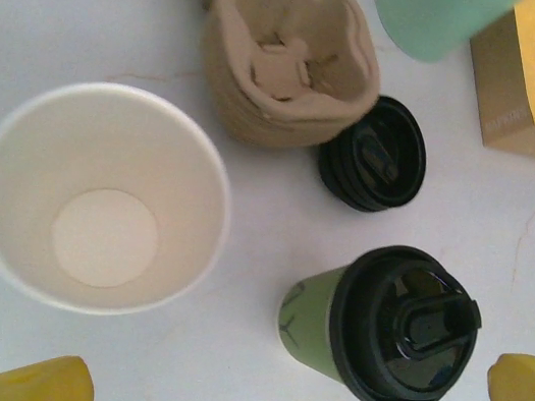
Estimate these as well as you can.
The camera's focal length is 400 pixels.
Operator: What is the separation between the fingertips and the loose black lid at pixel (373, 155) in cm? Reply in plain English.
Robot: The Euclidean distance from the gripper fingertips to the loose black lid at pixel (373, 155) is 26.6 centimeters.
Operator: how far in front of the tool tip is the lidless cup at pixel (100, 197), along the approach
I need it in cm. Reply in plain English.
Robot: The approach depth from the fingertips to the lidless cup at pixel (100, 197) is about 15.9 centimeters.
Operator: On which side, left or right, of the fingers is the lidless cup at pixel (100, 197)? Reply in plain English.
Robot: In this image, the lidless cup at pixel (100, 197) sits on the gripper's left.
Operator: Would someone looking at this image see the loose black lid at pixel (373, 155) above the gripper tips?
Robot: Yes.
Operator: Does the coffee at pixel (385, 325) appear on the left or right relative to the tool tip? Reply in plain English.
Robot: Measured against the claw, the coffee at pixel (385, 325) lies right.
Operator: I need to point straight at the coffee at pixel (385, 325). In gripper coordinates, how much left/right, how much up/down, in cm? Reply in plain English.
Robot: Aligning the claw with the coffee at pixel (385, 325) in the gripper's frame takes 4.8 centimeters right and 5.7 centimeters down.
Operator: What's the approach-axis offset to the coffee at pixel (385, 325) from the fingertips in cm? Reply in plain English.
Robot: The forward offset of the coffee at pixel (385, 325) from the gripper's fingertips along the tool axis is 8.8 centimeters.
